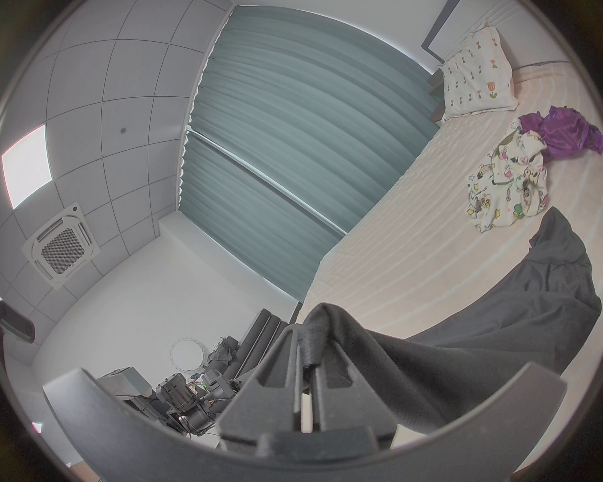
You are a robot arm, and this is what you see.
Query: Is it the case that the point at (338, 146) lies farther from the camera than the point at (423, 298)? Return JSON.
Result: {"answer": true}
Query: How far is the point at (423, 298) away from the point at (203, 293) (feet)? Roughly is fine. Return JSON.
Result: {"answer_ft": 9}
Query: i need the depth for the point at (187, 254)
Use feet. Roughly is fine. Return JSON.
Result: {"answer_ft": 8}
Query: Can you see whether the point at (323, 249) or the point at (364, 204) is farther from the camera? Return JSON.
Result: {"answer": "point at (323, 249)"}
